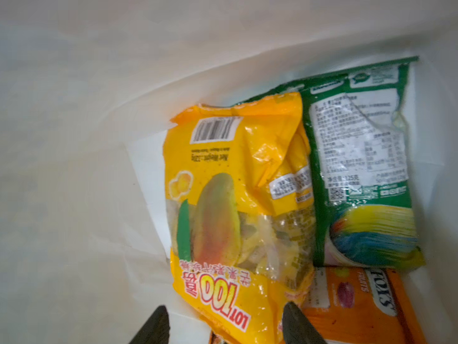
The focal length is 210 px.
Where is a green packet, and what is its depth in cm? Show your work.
Position in the image: (362, 164)
Edges: (339, 71), (377, 267)
Span in the image = sqrt((377 - 339)^2 + (267 - 71)^2) = 200 px
True span ≈ 13.7 cm
Distance from the camera = focal length * true span / span in the image = 210 * 13.7 / 200 = 14.4 cm
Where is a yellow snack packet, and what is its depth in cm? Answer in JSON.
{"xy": [231, 196], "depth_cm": 14.3}
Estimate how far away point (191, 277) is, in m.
0.186
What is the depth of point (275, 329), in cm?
13.6
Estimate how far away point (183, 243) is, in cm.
18.3
